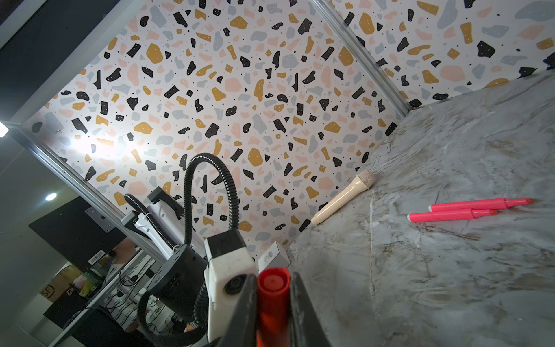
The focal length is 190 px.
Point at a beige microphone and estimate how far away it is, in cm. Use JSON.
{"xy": [363, 181], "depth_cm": 55.5}
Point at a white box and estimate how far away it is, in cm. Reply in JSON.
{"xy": [274, 258], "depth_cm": 60.9}
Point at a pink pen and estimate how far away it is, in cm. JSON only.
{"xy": [455, 214], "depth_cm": 31.5}
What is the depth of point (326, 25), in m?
0.72
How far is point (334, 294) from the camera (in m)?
0.40
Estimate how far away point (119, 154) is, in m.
0.69
